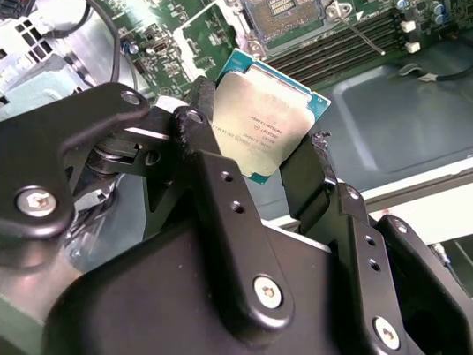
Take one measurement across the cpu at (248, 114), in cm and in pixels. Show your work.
Actual size: about 4.1 cm
Opposite edges: (215, 94), (297, 144)
Apparent size = sqrt((297 - 215)^2 + (144 - 94)^2) = 96 px
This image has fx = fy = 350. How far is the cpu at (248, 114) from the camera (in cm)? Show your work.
Distance from the camera = focal length * actual size / apparent size = 350 * 4.1 / 96 = 14.9 cm
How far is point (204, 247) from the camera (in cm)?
7.4
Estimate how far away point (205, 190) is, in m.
0.081
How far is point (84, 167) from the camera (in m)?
0.102
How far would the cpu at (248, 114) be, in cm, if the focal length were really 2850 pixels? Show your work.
Distance from the camera = focal length * actual size / apparent size = 2850 * 4.1 / 96 = 121.7 cm
